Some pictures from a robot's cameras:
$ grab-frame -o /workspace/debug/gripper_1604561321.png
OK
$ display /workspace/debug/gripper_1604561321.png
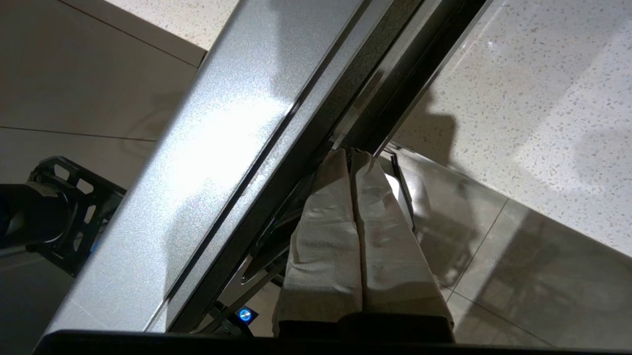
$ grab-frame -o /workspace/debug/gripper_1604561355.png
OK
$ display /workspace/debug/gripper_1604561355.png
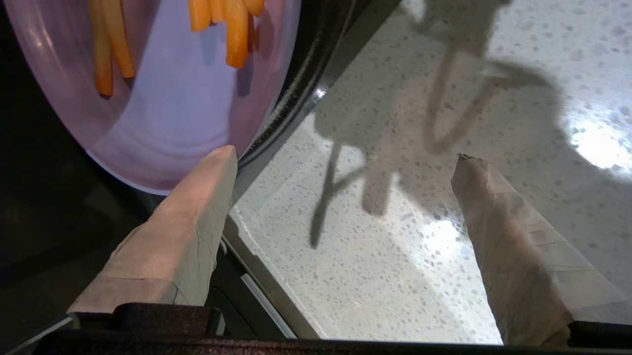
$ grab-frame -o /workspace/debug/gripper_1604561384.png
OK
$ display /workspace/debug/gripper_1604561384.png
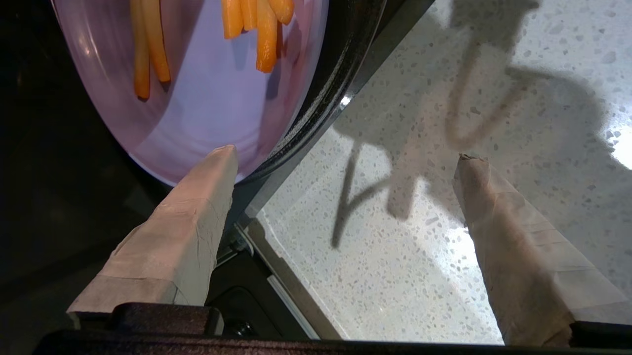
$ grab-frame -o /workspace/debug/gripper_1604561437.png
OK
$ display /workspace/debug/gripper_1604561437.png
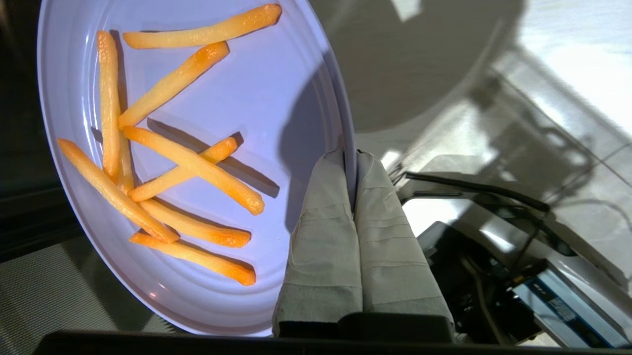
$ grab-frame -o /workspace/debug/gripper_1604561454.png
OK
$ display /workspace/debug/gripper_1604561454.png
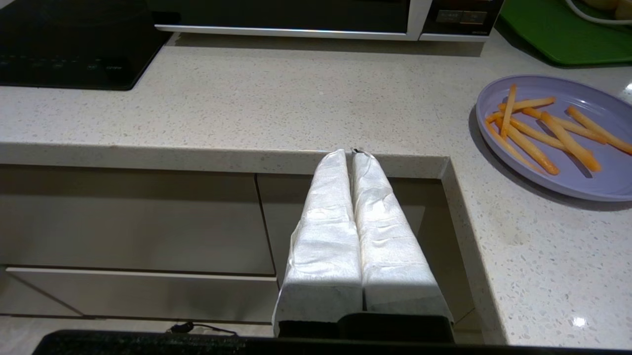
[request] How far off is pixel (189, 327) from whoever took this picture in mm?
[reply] 910
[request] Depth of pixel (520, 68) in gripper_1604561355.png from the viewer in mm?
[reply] 143
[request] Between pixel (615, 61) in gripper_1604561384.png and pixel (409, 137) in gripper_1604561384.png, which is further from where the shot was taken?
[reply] pixel (409, 137) in gripper_1604561384.png
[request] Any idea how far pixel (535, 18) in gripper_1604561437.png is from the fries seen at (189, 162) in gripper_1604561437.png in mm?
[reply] 231
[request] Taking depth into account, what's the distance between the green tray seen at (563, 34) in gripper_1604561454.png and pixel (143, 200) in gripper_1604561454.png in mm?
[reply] 708
